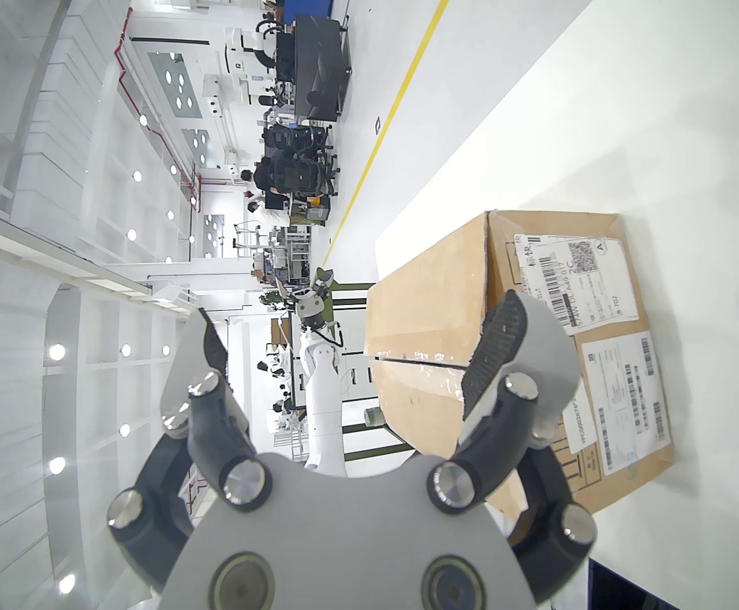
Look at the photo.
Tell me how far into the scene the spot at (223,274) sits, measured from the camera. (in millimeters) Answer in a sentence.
From the viewpoint of this photo, the spot at (223,274) is 5428 millimeters away.
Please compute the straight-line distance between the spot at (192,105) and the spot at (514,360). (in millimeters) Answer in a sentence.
The straight-line distance between the spot at (192,105) and the spot at (514,360) is 7282 millimeters.
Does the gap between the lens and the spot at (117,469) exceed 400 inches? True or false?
False.
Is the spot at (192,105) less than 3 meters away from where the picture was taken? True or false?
False.
